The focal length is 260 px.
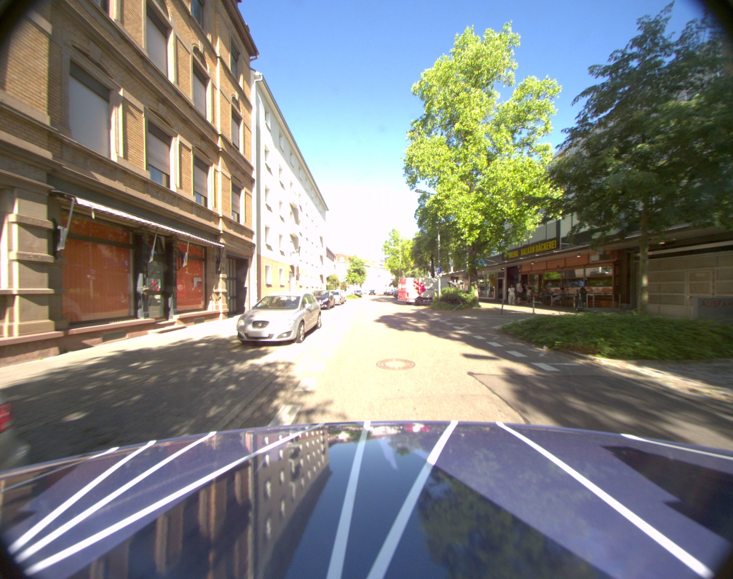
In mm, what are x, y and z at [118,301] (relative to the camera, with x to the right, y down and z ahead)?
(-7857, 285, 8115)

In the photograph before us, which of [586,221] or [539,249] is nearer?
[586,221]

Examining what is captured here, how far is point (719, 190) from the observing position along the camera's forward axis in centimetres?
650

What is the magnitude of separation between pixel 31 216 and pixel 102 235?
2.15 m

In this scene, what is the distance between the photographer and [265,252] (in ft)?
58.3

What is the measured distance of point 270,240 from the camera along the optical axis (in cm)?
1879

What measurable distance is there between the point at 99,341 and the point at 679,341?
13.9 m

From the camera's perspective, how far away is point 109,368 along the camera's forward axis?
17.8 ft

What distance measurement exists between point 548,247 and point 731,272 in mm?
7626

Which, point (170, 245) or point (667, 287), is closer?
point (170, 245)

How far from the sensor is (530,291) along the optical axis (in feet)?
67.1

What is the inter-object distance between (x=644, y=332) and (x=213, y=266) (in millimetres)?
15561

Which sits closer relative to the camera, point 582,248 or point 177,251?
point 177,251

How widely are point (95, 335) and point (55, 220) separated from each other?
2942mm

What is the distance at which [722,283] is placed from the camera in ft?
33.9

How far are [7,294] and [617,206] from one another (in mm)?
14424

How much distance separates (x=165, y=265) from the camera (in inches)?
380

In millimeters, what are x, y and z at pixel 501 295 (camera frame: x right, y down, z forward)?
(14865, 396, 28616)

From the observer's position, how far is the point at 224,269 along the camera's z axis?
12.9 m

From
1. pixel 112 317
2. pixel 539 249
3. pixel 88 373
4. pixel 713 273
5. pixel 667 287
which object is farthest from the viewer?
pixel 539 249

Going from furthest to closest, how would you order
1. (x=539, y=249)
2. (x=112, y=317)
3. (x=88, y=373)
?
(x=539, y=249)
(x=112, y=317)
(x=88, y=373)

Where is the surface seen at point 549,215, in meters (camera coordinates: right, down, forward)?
(6.26, -2.64, 8.87)

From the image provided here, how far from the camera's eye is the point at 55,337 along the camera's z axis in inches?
238
